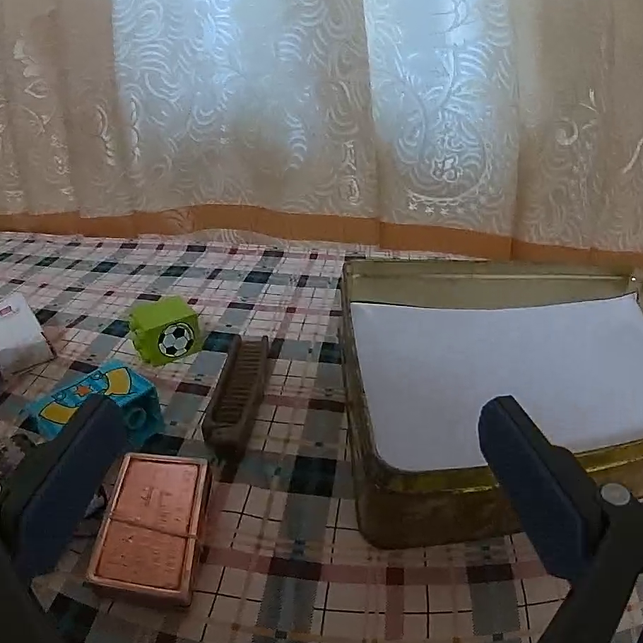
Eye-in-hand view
Q1. If this photo were printed and then turned round through a half circle, which side would the gold tin tray located at (444, 505) be on, left or right?
A1. left

Q2. Which way should I slide the picture under the crop box to centre the green cube located at (166, 327), right or left?
A2. right

